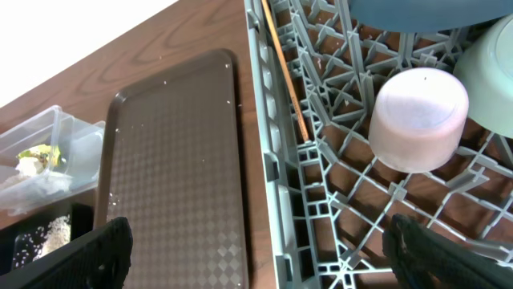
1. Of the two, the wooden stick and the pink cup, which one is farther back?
The wooden stick is the more distant one.
